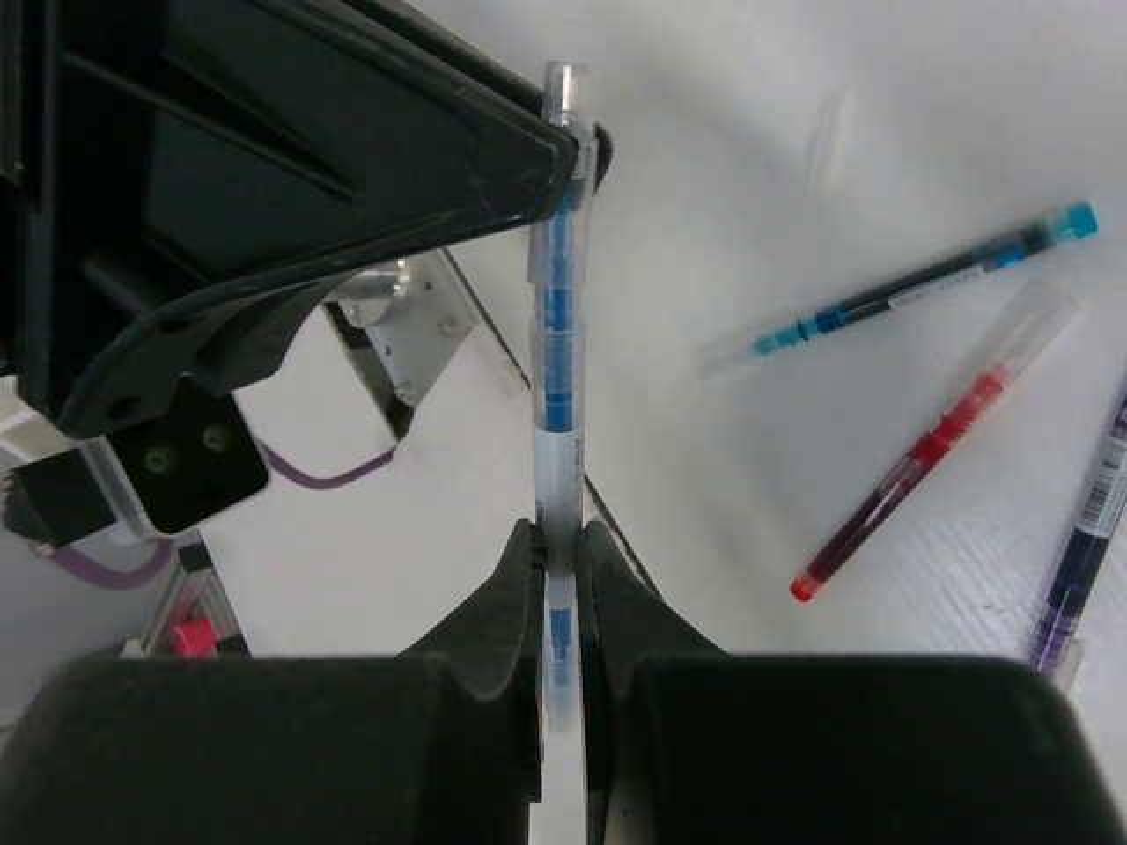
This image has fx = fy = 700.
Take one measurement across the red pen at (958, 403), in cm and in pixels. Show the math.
Actual size ≈ 13.9 cm
Endpoints: (790, 592), (1058, 291)
Size in pixels = √((1058 − 790)² + (592 − 291)²) = 403 px
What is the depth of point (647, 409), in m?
0.315
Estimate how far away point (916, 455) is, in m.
0.234
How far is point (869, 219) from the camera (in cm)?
23.7
